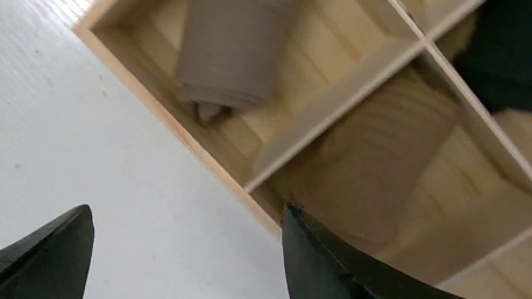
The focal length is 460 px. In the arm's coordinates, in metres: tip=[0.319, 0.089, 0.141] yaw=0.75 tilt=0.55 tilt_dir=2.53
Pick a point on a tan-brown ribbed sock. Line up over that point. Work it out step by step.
Tan-brown ribbed sock: pixel (356, 182)
Going straight down, the gripper lands at: (221, 122)
Gap right in the image ≈ 0.070 m
Gap up in the image ≈ -0.017 m
Image right, in the arm's axes = (cos(yaw), sin(yaw)) = (cos(0.75), sin(0.75)) = (0.732, 0.682)
Image up, in the arm's axes = (-sin(yaw), cos(yaw)) = (-0.682, 0.732)
Move = gap right × image right + gap up × image up = 0.070 × (0.732, 0.682) + (-0.017) × (-0.682, 0.732) = (0.063, 0.035) m
New position = tip + move = (0.319, 0.089) + (0.063, 0.035) = (0.382, 0.124) m
Length of the move = √(0.063² + 0.035²) = 0.072 m
Lined up before moving (within 0.02 m)? 0.072 ≥ 0.02, so no
